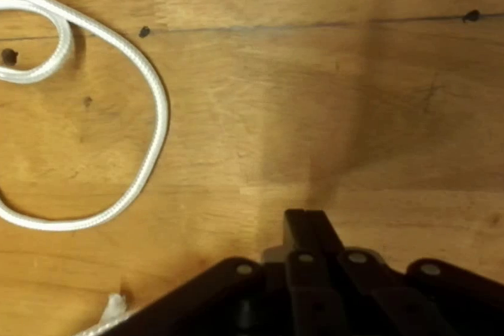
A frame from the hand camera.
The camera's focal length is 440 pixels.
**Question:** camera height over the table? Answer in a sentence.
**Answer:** It's 8.4 inches up.

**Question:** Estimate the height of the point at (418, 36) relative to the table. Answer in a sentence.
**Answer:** Its height is 0.0 inches.

